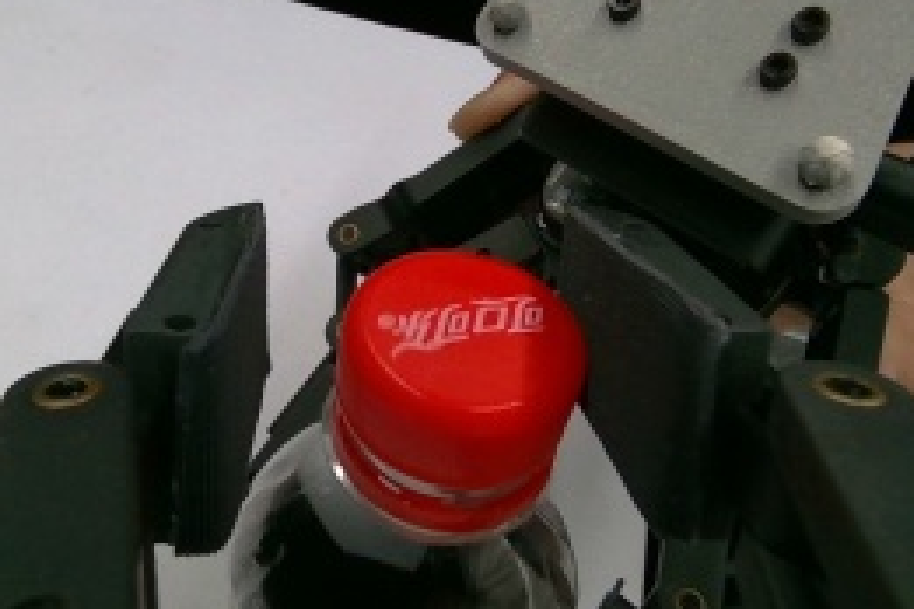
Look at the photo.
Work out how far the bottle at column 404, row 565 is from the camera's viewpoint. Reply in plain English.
The bottle at column 404, row 565 has a depth from the camera of 9.3 cm.
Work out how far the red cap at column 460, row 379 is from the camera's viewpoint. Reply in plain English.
The red cap at column 460, row 379 has a depth from the camera of 8.3 cm.
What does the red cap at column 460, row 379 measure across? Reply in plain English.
The estimated width of the red cap at column 460, row 379 is 2.6 cm.
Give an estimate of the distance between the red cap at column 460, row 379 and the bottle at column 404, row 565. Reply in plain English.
The 3D distance between the red cap at column 460, row 379 and the bottle at column 404, row 565 comes to 2.7 cm.
